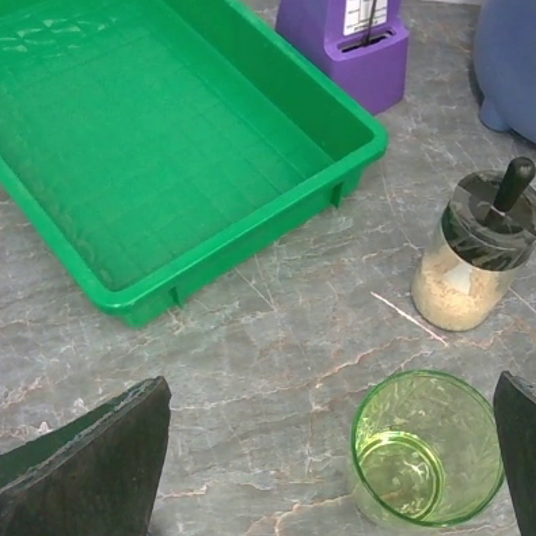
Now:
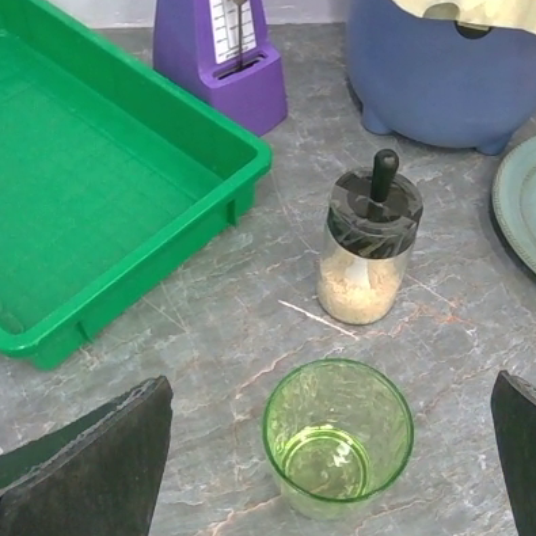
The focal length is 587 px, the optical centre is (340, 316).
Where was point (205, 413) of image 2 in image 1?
[284, 397]
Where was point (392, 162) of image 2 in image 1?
[528, 172]
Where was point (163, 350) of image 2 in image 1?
[249, 326]
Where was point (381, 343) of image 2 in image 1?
[471, 354]
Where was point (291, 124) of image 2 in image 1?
[405, 107]
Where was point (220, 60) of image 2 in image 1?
[348, 32]
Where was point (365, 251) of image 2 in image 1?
[479, 261]
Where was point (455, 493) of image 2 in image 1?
hidden
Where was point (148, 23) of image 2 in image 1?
out of view
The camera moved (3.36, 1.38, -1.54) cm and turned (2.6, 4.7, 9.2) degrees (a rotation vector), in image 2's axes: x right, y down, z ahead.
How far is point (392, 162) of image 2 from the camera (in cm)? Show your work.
Same point in image 1: (528, 172)
Lens distortion: small
With the camera's turn undone = (528, 172) rotated by (-2.6, -4.7, -9.2) degrees = (452, 179)
Shift in x = 452 - 392 = 60 px
Pixels from centre = 452 - 340 = 112 px
Depth = (focal length · move right - pixels from centre · move ahead) / shift = (587 · 3.36 - 112 · (-1.54)) / 60 = (1972.32 - (-172.48)) / 60 = 2144.8 / 60 = 35.7 cm
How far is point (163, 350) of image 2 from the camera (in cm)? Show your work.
Same point in image 1: (249, 326)
Lens distortion: small
With the camera's turn undone = (249, 326) rotated by (-2.6, -4.7, -9.2) degrees = (204, 372)
Shift in x = 204 - 163 = 41 px
Pixels from centre = 204 - 340 = -136 px
Depth = (focal length · move right - pixels from centre · move ahead) / shift = (587 · 3.36 - (-136) · (-1.54)) / 41 = (1972.32 - 209.44) / 41 = 1762.88 / 41 = 43.0 cm
